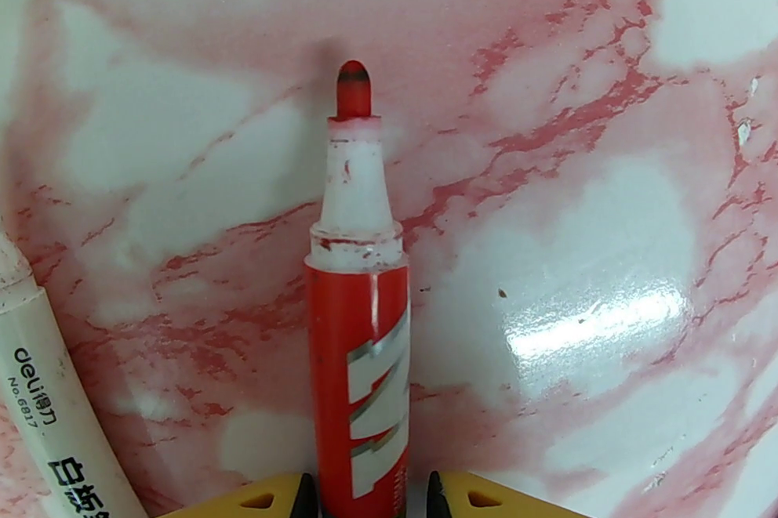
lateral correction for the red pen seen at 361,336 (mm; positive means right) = 4
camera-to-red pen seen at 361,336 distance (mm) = 70
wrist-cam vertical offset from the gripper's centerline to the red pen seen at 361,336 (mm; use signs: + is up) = 38
